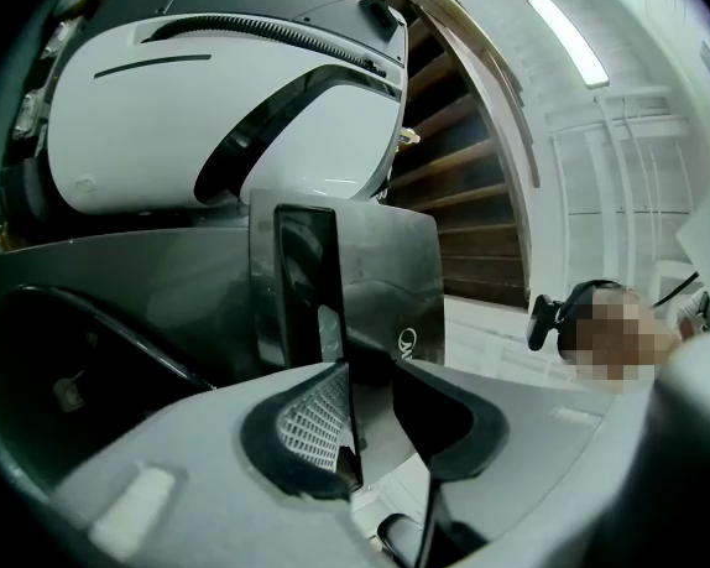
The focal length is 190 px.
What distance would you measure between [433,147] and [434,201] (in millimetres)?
409

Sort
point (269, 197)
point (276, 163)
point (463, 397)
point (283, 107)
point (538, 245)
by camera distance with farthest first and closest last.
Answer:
point (538, 245) → point (276, 163) → point (283, 107) → point (269, 197) → point (463, 397)

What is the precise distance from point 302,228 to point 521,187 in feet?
4.639

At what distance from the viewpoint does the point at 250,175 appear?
320mm

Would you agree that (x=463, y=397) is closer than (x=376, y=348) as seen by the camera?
Yes

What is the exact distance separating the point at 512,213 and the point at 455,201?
44.0 centimetres

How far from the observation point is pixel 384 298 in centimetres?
11.8

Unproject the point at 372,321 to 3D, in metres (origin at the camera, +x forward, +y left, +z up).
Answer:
(0.115, -0.011, -0.023)

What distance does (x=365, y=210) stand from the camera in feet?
0.389

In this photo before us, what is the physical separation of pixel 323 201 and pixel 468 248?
65.24 inches

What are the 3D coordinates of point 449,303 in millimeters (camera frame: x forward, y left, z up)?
(1800, -976, -216)

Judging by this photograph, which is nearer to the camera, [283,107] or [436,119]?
[283,107]

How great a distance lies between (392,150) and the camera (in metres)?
0.409

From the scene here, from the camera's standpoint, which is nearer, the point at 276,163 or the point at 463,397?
the point at 463,397

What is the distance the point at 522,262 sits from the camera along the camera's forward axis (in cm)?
104.0

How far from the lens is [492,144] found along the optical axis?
28.23 inches

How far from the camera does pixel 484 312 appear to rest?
1467 millimetres

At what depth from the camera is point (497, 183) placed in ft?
2.812

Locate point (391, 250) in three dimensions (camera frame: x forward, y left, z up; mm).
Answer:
(120, -24, 22)

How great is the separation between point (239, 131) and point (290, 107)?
0.105 metres

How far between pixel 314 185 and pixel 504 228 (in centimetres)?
137.0

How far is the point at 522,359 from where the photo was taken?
4.409 ft

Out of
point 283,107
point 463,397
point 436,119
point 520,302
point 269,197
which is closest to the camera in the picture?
point 463,397
